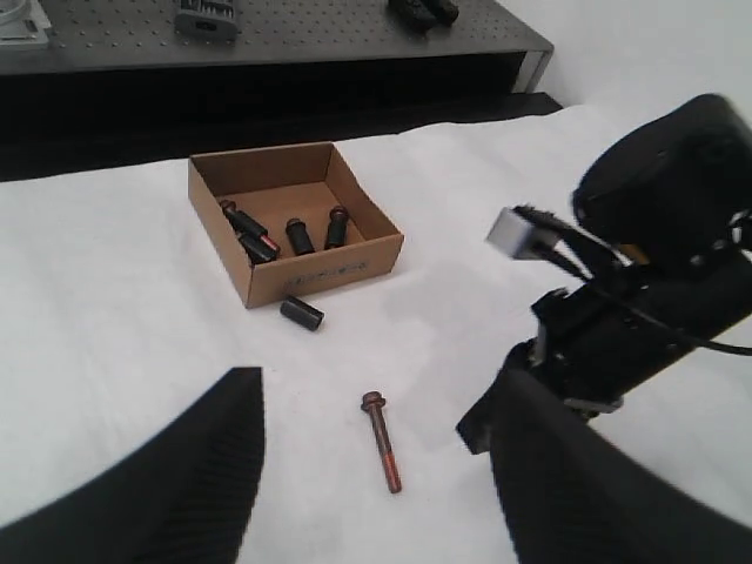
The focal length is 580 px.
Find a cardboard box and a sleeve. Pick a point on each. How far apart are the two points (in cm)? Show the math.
Cardboard box: pixel (319, 276), depth ≈ 50.2 cm
Sleeve: pixel (301, 314), depth ≈ 48.1 cm
Offset across the image ≈ 3.3 cm
Depth offset = 50.2 − 48.1 = 2.1 cm
Distance = √(offset across the image² + depth offset²) = √(3.3² + 2.1²) = 3.9 cm
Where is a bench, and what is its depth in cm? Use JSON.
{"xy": [105, 307], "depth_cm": 45.3}
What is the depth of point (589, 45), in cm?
87.3
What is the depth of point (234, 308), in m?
0.48
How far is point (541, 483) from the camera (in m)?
0.09
